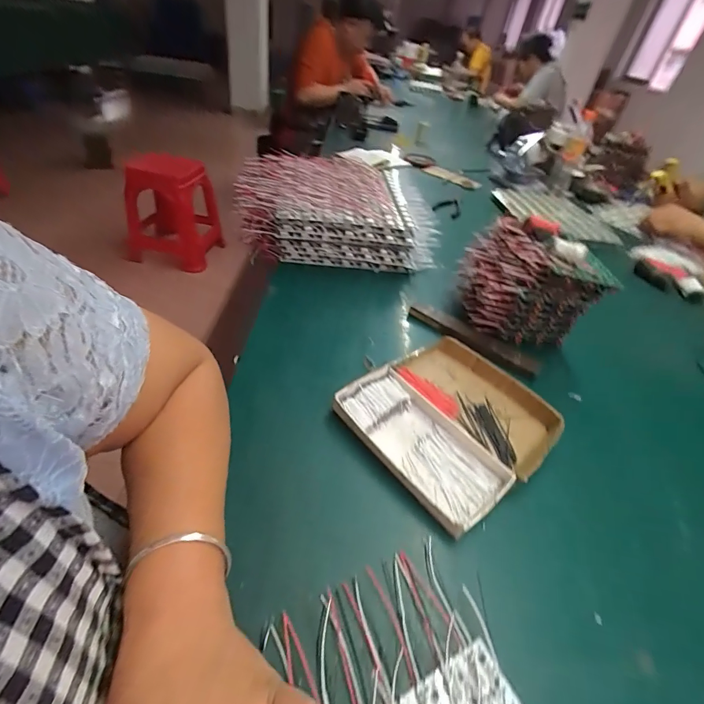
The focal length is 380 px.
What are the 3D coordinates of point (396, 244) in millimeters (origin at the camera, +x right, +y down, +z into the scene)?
(78, -187, 651)

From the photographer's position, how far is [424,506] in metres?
0.35

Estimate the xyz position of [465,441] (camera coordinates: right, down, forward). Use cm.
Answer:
(12.5, 9.9, 41.4)

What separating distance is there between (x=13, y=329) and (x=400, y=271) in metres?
0.59

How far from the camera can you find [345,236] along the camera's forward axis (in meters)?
0.64

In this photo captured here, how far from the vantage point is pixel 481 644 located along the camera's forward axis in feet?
0.94

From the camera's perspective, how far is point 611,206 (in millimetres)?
1142

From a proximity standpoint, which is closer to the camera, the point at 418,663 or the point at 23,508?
the point at 23,508

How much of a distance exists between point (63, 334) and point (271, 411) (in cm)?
28.3

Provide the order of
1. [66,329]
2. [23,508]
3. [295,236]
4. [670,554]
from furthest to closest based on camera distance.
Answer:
[295,236]
[670,554]
[66,329]
[23,508]

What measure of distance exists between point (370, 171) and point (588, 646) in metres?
0.77

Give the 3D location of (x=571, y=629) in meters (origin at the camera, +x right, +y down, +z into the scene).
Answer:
(0.177, 0.223, 0.303)

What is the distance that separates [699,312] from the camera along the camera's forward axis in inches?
28.54

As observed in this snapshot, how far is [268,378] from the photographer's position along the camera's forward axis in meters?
0.49

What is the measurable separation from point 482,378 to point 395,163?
0.98 meters

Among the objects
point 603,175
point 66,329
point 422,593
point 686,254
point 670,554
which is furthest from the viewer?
point 603,175

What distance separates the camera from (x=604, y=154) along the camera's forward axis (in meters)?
1.24

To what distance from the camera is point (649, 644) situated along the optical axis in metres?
0.30

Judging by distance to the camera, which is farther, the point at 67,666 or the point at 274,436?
the point at 274,436

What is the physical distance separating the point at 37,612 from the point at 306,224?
22.29 inches

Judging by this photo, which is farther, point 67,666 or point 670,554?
point 670,554

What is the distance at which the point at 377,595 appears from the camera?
302 millimetres

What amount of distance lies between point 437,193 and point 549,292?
806 mm
